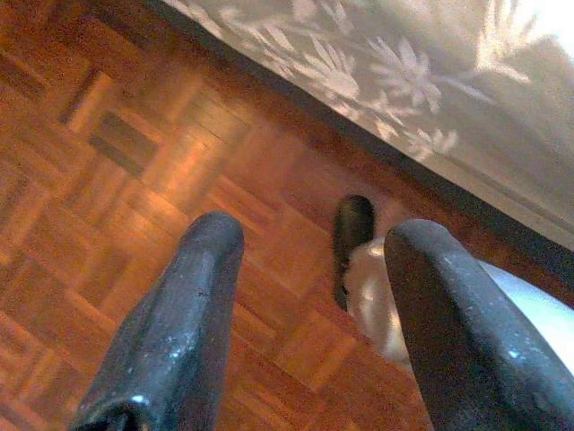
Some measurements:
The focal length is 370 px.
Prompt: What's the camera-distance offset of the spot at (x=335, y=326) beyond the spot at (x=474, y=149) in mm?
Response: About 328 millimeters.

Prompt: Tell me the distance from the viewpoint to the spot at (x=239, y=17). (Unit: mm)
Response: It's roughly 366 millimeters from the lens.

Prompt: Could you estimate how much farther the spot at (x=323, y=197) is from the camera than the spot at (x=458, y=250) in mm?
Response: 574 millimeters.

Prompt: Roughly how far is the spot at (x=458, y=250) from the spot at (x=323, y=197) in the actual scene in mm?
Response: Around 576 millimeters, point to point.

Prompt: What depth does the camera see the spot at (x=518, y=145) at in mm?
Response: It's roughly 293 millimeters from the lens.

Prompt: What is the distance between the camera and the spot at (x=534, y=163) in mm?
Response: Its depth is about 301 millimeters.

